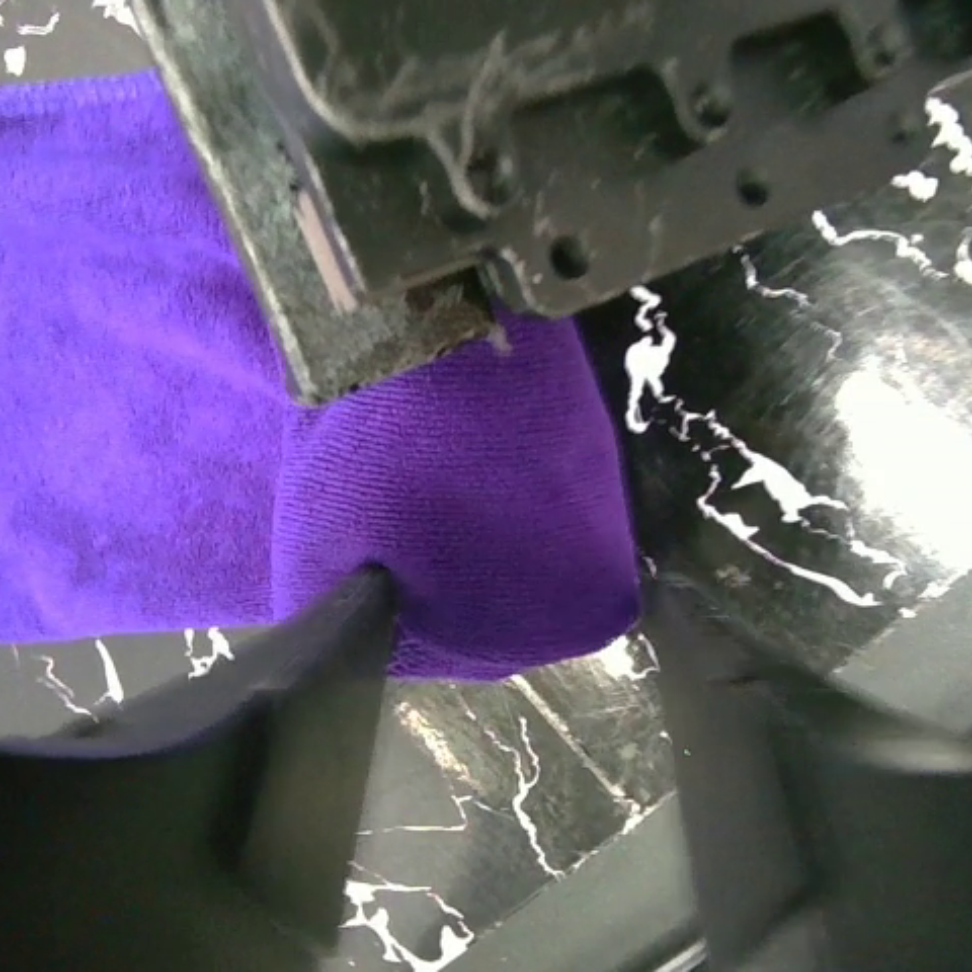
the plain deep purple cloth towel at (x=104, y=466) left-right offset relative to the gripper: Left 11 centimeters.
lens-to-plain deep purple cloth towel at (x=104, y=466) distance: 21 centimeters.
